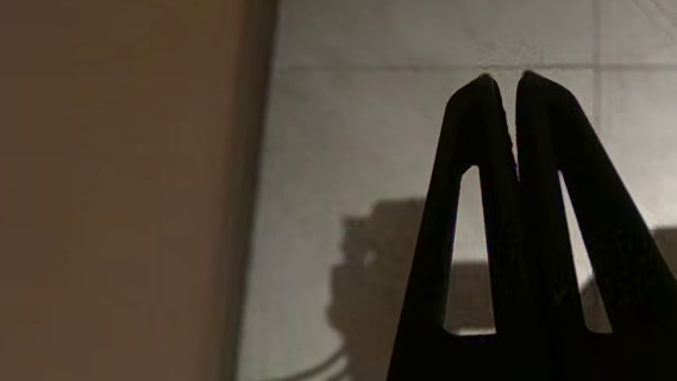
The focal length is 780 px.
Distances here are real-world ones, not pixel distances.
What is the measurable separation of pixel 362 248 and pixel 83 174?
0.282m

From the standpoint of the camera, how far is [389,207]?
2.314ft

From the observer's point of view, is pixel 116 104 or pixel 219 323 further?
pixel 219 323

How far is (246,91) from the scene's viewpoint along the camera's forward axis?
2.354ft

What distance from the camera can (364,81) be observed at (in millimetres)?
734

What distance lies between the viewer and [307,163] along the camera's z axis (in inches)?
29.00

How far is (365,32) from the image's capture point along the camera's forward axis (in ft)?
2.439

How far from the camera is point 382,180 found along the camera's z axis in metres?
0.712

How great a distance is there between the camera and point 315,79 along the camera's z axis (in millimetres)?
750

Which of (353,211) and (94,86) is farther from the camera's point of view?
(353,211)

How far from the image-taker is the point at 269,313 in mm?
721

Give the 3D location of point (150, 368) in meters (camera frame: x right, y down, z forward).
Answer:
(-0.130, 0.124, 0.581)

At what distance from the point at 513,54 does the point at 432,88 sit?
0.081 meters

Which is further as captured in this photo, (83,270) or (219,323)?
(219,323)

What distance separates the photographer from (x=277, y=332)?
2.346 feet

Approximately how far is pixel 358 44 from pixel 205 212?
8.70 inches

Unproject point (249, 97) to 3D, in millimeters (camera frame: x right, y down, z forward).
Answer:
(-79, -88, 726)

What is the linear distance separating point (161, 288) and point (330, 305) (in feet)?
0.550

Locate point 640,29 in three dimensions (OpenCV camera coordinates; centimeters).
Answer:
(27.1, -14.5, 66.2)

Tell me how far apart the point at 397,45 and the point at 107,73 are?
11.98 inches

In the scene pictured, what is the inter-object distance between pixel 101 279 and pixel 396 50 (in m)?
0.348
